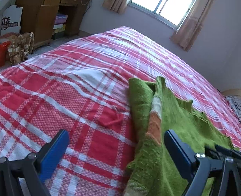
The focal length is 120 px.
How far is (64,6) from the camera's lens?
4.119 feet

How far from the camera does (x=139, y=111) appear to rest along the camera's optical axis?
15.8 cm

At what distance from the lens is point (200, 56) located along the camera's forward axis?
1.753 m

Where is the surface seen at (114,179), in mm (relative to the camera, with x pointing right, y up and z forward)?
(-5, -80, 98)

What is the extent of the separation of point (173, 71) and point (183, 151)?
0.519 metres

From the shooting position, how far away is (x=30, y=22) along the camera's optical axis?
32.43 inches

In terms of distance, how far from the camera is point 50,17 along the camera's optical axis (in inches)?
38.24

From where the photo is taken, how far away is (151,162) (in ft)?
0.338

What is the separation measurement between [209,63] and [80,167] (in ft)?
8.249

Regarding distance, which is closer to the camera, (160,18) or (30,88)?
(30,88)

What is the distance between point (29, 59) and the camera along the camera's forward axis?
0.180m

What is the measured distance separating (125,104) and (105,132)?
0.062 m

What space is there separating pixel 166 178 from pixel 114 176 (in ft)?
0.204

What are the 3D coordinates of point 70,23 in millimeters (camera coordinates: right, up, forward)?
(-761, 1163, 1507)

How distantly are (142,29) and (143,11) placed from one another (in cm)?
32.7

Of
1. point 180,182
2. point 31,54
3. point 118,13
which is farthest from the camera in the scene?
point 118,13

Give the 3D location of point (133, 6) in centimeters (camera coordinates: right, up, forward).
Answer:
(23.1, 150.0, 155.4)

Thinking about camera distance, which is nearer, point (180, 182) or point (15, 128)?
point (15, 128)

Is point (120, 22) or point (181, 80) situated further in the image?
point (120, 22)

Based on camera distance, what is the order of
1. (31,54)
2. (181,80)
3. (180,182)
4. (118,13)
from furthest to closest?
(118,13) > (31,54) > (181,80) > (180,182)

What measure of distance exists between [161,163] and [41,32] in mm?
1529

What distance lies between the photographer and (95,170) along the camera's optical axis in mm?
97

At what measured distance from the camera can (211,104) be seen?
1.659ft
